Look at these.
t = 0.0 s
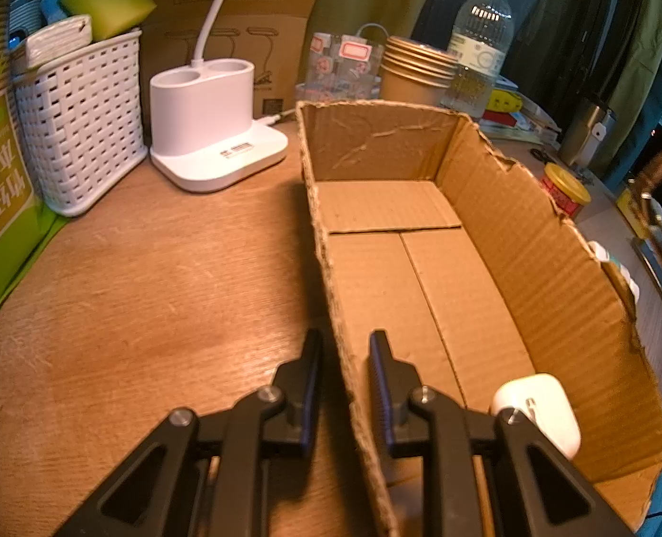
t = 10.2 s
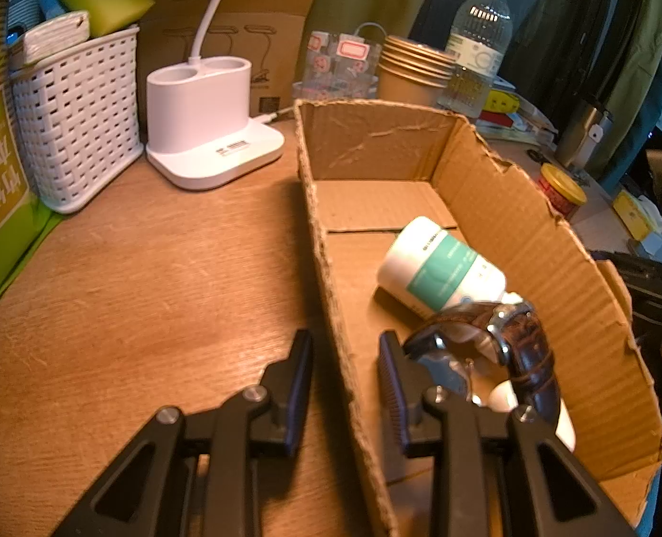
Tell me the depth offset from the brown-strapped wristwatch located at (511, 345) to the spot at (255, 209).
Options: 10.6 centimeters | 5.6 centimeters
10.6 centimeters
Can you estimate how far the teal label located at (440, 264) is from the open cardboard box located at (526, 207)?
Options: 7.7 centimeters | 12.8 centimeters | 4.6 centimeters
7.7 centimeters
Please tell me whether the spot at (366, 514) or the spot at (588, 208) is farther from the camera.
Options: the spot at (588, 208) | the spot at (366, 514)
the spot at (588, 208)
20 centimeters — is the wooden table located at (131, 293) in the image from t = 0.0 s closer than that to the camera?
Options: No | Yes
Yes
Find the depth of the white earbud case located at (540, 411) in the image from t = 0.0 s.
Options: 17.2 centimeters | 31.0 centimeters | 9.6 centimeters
9.6 centimeters
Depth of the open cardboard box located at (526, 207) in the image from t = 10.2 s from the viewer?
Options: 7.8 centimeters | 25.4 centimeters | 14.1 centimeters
14.1 centimeters
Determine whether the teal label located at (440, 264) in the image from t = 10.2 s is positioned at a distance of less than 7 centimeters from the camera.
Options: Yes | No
No
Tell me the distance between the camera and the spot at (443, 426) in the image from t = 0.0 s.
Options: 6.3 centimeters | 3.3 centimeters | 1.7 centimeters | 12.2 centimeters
6.3 centimeters
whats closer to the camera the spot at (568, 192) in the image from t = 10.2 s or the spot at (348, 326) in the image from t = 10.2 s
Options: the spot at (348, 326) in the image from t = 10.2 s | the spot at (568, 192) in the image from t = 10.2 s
the spot at (348, 326) in the image from t = 10.2 s
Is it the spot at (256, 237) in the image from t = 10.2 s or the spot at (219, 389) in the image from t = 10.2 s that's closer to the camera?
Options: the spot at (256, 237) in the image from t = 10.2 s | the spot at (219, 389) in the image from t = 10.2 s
the spot at (219, 389) in the image from t = 10.2 s
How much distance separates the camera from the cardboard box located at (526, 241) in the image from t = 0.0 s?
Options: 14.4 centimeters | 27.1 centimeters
14.4 centimeters
